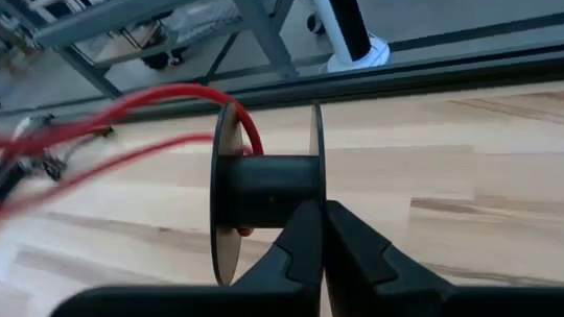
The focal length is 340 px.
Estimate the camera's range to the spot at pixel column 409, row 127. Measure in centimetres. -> around 26.0 centimetres
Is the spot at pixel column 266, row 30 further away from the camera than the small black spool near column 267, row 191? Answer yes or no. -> yes
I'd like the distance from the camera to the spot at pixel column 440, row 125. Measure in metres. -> around 0.249 metres
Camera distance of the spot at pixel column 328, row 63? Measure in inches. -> around 63.8 inches
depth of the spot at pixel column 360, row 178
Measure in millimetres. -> around 254 millimetres
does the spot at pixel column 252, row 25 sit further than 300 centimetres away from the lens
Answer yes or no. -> no
